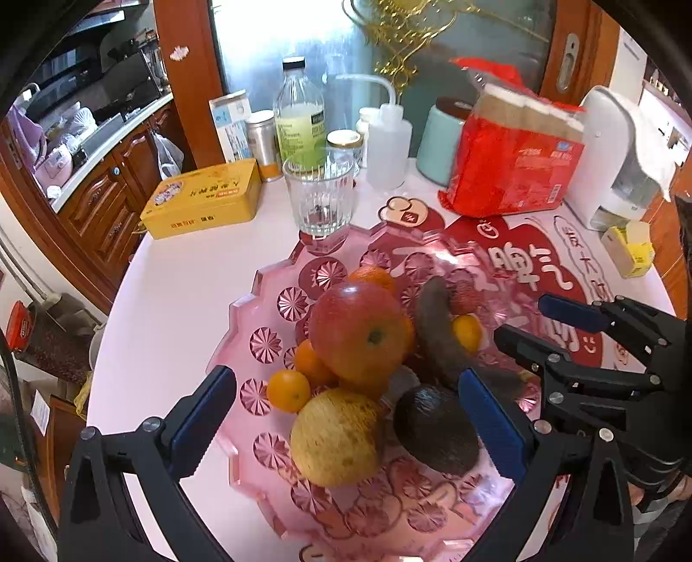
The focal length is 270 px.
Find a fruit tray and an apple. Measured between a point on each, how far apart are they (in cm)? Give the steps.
Fruit tray: pixel (411, 510), depth ≈ 16.6 cm
Apple: pixel (359, 334), depth ≈ 16.0 cm
Offset in the image plane ≈ 16.9 cm
Depth offset = 16.6 - 16.0 = 0.6 cm
Total distance = sqrt(offset in the image plane^2 + depth offset^2) = sqrt(16.9^2 + 0.6^2) = 16.9 cm
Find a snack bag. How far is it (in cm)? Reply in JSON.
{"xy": [520, 149], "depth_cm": 25.2}
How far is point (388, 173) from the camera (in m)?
0.367
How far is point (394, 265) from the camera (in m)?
0.252
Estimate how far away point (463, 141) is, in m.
0.278
